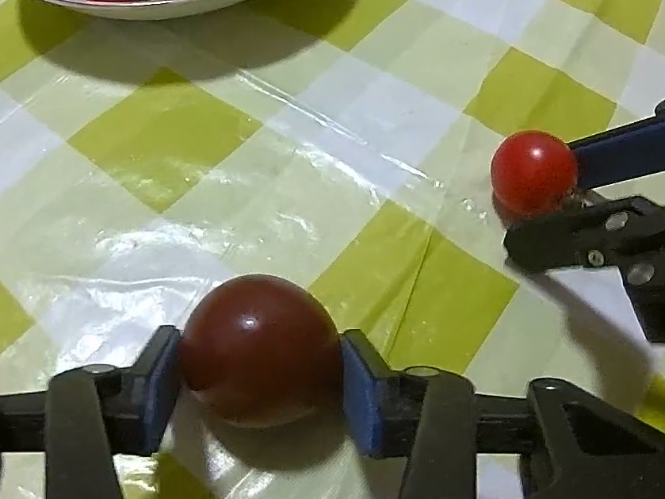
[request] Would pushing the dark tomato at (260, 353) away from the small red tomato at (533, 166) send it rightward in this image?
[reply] no
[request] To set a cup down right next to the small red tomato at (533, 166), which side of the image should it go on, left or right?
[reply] right
